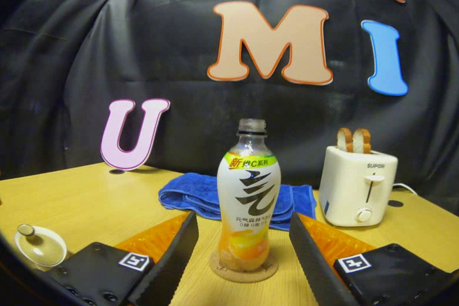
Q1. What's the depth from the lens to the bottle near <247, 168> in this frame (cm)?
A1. 15.1 centimeters.

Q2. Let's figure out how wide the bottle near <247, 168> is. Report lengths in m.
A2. 0.055 meters.

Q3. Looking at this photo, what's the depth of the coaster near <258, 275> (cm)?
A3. 18.3 centimeters.

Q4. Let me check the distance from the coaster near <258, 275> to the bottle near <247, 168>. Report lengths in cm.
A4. 18.2 centimeters.

